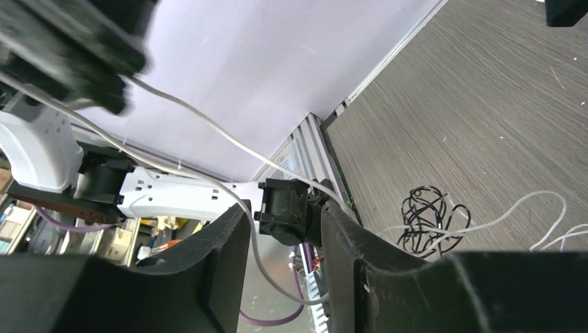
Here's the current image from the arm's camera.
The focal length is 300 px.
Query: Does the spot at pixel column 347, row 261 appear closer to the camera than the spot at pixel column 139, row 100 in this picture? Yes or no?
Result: Yes.
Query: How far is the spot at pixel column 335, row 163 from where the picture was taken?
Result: 23.6 inches.
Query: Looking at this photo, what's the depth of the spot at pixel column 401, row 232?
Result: 16.0 inches.
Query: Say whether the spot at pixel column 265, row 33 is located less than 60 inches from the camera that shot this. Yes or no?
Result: Yes.
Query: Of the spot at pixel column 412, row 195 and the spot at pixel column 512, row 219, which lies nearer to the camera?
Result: The spot at pixel column 512, row 219.
